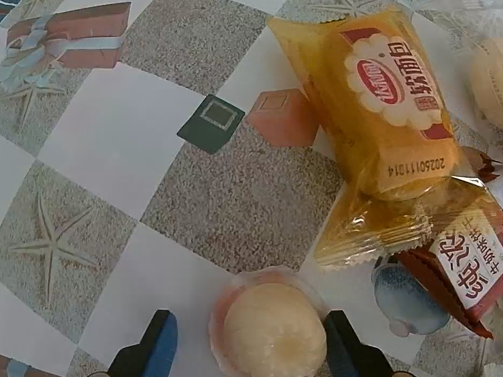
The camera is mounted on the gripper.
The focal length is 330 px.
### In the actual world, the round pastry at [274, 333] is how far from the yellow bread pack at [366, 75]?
About 91 mm

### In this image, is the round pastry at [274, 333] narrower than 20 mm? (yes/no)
No

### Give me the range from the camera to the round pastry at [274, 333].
About 100 mm

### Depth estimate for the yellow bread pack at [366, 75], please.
About 97 mm

